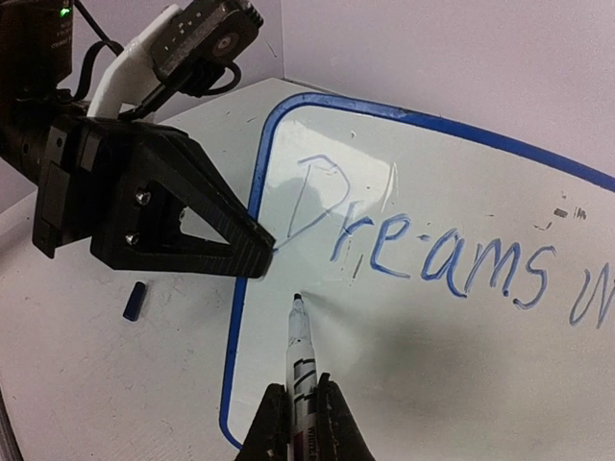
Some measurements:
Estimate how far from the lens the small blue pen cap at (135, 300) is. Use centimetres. Approximately 29.2 cm.
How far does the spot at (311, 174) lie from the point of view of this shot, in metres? I'd estimate 0.137 m.
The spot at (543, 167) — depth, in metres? Approximately 0.105 m.
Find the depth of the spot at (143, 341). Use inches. 10.5 in.
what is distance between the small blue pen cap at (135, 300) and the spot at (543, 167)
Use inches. Roughly 13.0 in.
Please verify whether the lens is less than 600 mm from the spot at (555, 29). Yes
